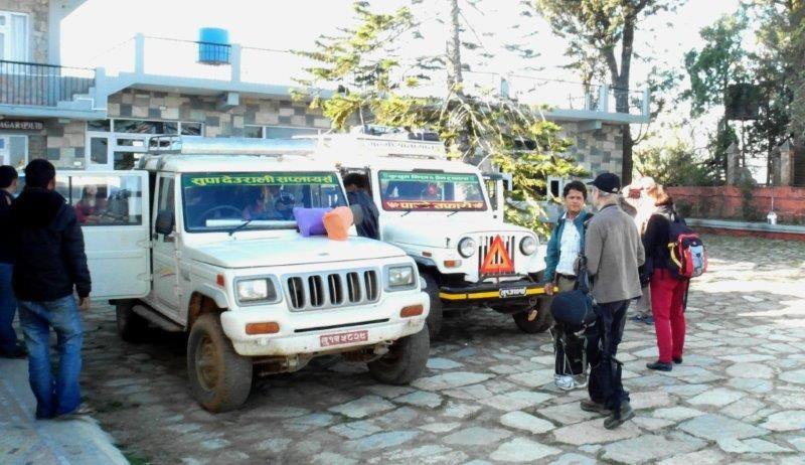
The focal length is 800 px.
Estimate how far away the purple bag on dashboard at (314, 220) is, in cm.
668.4
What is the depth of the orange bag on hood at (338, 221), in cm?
652.0
